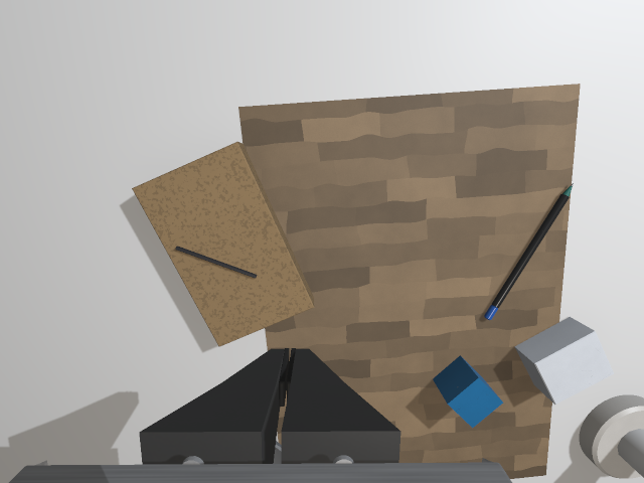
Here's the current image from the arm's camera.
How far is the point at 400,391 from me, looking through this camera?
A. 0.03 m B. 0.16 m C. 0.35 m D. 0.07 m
C
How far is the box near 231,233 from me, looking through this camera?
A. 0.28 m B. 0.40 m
A
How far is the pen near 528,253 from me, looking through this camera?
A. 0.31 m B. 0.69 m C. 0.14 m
A
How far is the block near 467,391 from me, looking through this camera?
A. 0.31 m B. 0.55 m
A
